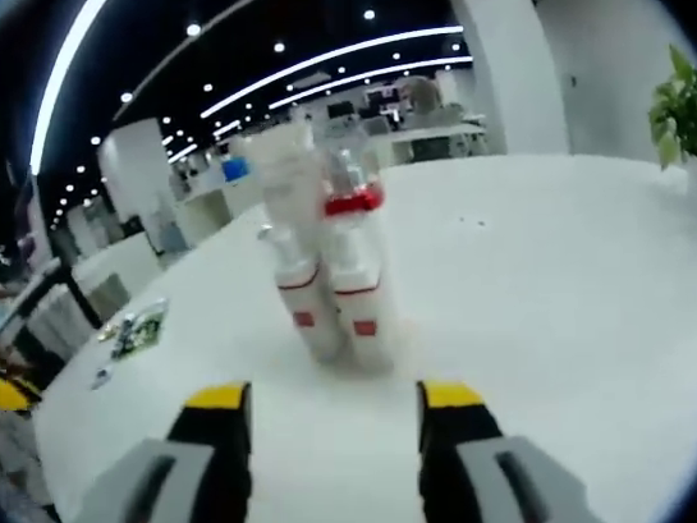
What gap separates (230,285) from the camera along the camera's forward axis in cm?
39.9

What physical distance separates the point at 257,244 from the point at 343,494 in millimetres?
494

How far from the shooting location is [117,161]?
9.655ft

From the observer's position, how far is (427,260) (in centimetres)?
31.8

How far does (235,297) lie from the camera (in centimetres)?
35.9

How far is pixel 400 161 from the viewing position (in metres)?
2.351

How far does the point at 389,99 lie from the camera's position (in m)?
4.084

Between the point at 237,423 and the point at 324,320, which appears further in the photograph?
the point at 324,320

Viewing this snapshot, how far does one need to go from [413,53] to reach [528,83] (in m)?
3.913

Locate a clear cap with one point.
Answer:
(353, 197)

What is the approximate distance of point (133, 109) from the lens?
283.8 centimetres

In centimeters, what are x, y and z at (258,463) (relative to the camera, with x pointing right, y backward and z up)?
(-6.0, -13.8, -14.0)

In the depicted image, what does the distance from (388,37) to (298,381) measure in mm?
5099

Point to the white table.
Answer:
[564,293]

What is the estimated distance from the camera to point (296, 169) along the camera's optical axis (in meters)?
0.173

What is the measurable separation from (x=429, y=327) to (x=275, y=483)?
17.4 centimetres

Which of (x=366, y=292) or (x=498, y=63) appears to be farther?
(x=498, y=63)

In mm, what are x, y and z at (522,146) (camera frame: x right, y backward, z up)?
(1599, -1901, 1047)

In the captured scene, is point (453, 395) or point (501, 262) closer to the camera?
point (453, 395)
